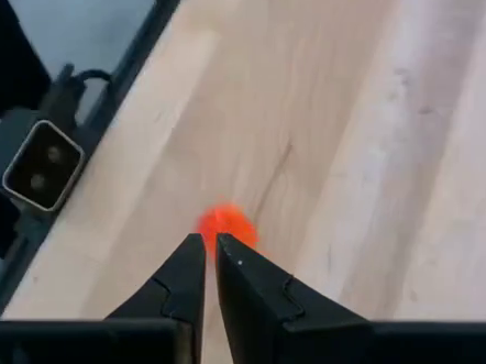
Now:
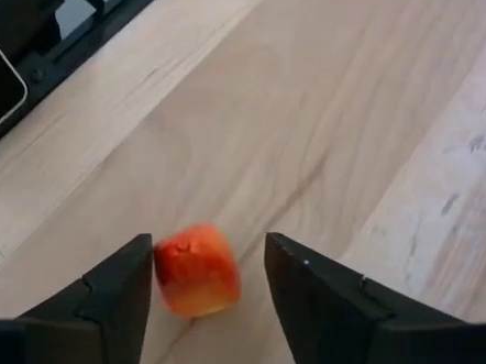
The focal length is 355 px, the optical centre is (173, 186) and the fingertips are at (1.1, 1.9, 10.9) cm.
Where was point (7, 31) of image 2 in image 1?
[61, 118]
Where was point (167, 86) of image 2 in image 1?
[171, 123]
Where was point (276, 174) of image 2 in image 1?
[262, 158]
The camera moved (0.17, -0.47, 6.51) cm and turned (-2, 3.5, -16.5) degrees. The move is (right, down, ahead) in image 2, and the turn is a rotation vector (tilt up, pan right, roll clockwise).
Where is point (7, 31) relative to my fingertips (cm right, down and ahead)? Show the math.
Same point in image 1: (61, 118)
Lens distortion: small
With the camera's turn undone = (61, 118) rotated by (2, -3.5, 16.5) degrees = (63, 71)
Parallax in x = 63 - 7 = 56 px
Pixels from centre = 63 - 173 = -110 px
Depth = (focal length * move right - pixels from centre * move ahead) / parallax = (355 * 0.17 - (-110) * 6.51) / 56 = (60.35 - (-716.1)) / 56 = 776.45 / 56 = 13.9 cm
Right of the camera ≈ -6.6 cm
Down from the camera ≈ -6.2 cm
Offset = (right, down, depth) - fingertips = (-6.6, -6.2, 13.9) - (1.1, 1.9, 10.9) = (-7.7, -8.1, 3.0) cm
Would the fingertips close on that exact spot? no
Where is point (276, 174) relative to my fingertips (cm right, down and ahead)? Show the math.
Same point in image 1: (262, 158)
Lens distortion: small
With the camera's turn undone = (262, 158) rotated by (2, -3.5, 16.5) degrees = (246, 169)
Parallax in x = 246 - 276 = -30 px
Pixels from centre = 246 - 173 = 73 px
Depth = (focal length * move right - pixels from centre * move ahead) / parallax = (355 * 0.17 - 73 * 6.51) / (-30) = (60.35 - 475.23) / (-30) = -414.88 / (-30) = 13.8 cm
Right of the camera = (x - centre x) * depth / focal length = (276 - 173) * 13.8 / 355 = 4.0 cm
Down from the camera = (y - centre y) * depth / focal length = (174 - 186) * 13.8 / 355 = -0.5 cm
Offset = (right, down, depth) - fingertips = (4.0, -0.5, 13.8) - (1.1, 1.9, 10.9) = (2.9, -2.4, 2.9) cm
Would the fingertips close on that exact spot? no
